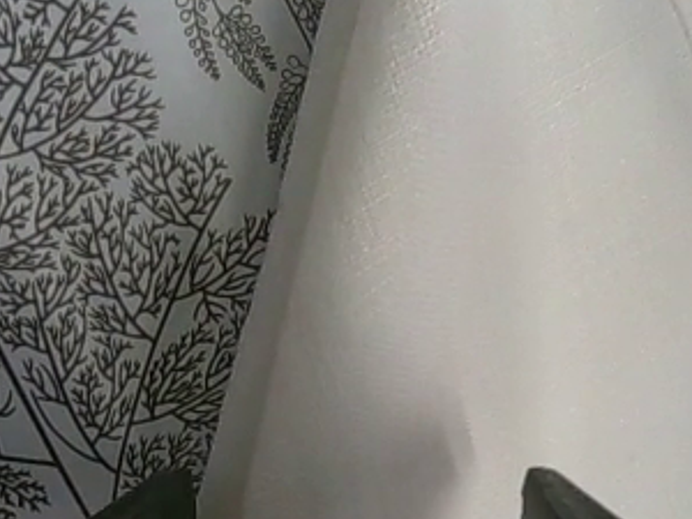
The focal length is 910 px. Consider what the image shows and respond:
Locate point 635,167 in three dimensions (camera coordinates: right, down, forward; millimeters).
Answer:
(57, -18, 179)

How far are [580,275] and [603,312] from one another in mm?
11

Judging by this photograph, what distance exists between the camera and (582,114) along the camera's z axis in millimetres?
172

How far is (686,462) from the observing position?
0.654ft

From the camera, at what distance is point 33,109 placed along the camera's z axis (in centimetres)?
14.1

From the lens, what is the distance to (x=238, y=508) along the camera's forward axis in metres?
0.146

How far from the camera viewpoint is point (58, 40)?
14.1cm

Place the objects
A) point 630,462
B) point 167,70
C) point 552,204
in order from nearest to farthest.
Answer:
point 167,70
point 552,204
point 630,462

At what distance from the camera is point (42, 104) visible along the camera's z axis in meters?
0.141

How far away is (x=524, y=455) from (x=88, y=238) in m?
0.089

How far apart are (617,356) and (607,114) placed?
4.9 cm

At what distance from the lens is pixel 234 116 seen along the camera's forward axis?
15.3 cm

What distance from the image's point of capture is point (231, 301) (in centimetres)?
15.6

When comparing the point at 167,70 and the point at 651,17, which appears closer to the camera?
the point at 167,70

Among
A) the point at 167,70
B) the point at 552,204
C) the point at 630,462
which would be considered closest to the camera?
the point at 167,70

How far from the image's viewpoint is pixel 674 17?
0.588ft

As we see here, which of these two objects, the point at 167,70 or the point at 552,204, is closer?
the point at 167,70

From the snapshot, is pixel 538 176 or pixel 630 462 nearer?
pixel 538 176

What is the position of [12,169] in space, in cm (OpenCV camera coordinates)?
(-5.0, -1.3, 14.0)

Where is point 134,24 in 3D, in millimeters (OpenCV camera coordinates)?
(-32, -36, 146)

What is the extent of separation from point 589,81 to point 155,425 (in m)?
0.100

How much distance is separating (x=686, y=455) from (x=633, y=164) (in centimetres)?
6.9
